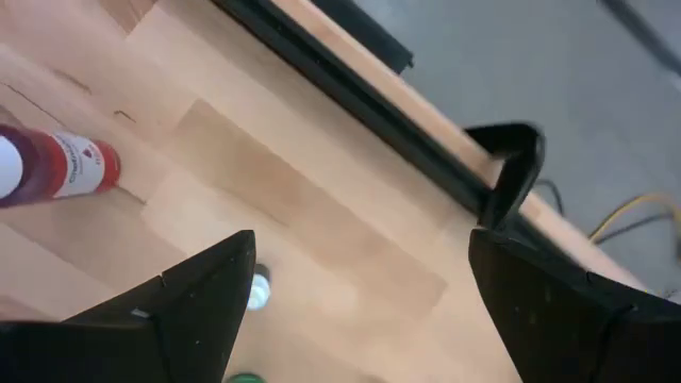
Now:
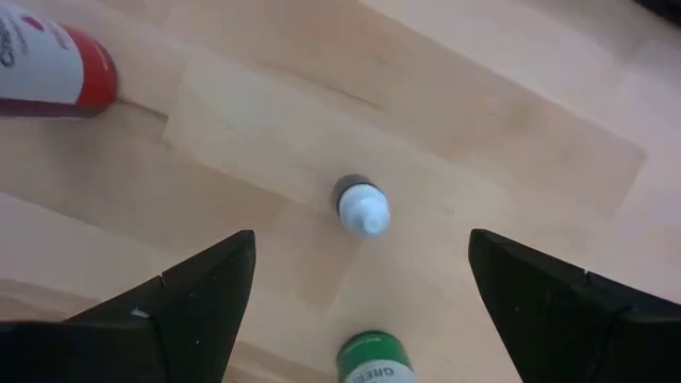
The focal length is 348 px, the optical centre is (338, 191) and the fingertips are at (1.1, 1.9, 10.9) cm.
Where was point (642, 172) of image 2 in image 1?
[444, 295]
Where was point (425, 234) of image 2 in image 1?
[299, 312]
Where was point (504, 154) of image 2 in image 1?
[360, 269]
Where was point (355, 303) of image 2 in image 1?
[240, 354]
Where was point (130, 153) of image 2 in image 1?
[116, 222]
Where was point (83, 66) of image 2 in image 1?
[104, 170]
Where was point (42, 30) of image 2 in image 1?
[90, 157]
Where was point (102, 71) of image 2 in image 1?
[113, 170]
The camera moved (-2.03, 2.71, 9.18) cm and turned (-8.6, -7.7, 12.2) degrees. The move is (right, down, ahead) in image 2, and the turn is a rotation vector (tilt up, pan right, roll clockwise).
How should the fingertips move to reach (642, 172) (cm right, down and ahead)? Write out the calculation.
In image 1: (444, 295)
Lens distortion: small
Corrected for the turn = (444, 295) rotated by (8.6, 7.7, -12.2) degrees = (508, 214)
Parallax in x = 508 - 642 = -134 px
Pixels from centre = 508 - 338 = 170 px
Depth = (focal length * move right - pixels from centre * move ahead) / parallax = (348 * (-2.03) - 170 * 9.18) / (-134) = (-706.44 - 1560.6) / (-134) = -2267.04 / (-134) = 16.9 cm
Right of the camera ~ 15.0 cm
Down from the camera ~ -0.9 cm
Offset = (right, down, depth) - fingertips = (15.0, -0.9, 16.9) - (1.1, 1.9, 10.9) = (13.9, -2.8, 6.0) cm
Between the fingers? no
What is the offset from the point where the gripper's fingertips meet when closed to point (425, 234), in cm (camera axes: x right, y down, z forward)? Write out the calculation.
In image 1: (299, 312)
Lens distortion: small
Corrected for the turn = (299, 312) rotated by (8.6, 7.7, -12.2) degrees = (366, 256)
Parallax in x = 366 - 425 = -59 px
Pixels from centre = 366 - 338 = 28 px
Depth = (focal length * move right - pixels from centre * move ahead) / parallax = (348 * (-2.03) - 28 * 9.18) / (-59) = (-706.44 - 257.04) / (-59) = -963.48 / (-59) = 16.3 cm
Right of the camera = (x - centre x) * depth / focal length = (425 - 338) * 16.3 / 348 = 4.1 cm
Down from the camera = (y - centre y) * depth / focal length = (234 - 191) * 16.3 / 348 = 2.0 cm
Offset = (right, down, depth) - fingertips = (4.1, 2.0, 16.3) - (1.1, 1.9, 10.9) = (3.0, 0.1, 5.4) cm
Between the fingers? no
